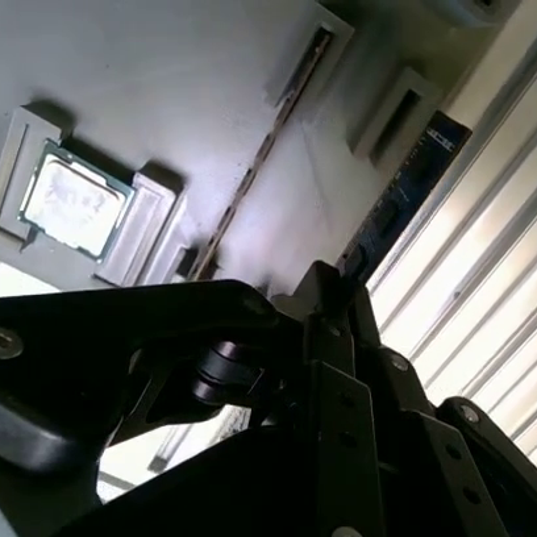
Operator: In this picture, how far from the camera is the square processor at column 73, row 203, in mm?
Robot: 205 mm
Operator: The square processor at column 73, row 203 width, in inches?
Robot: 1.4 in
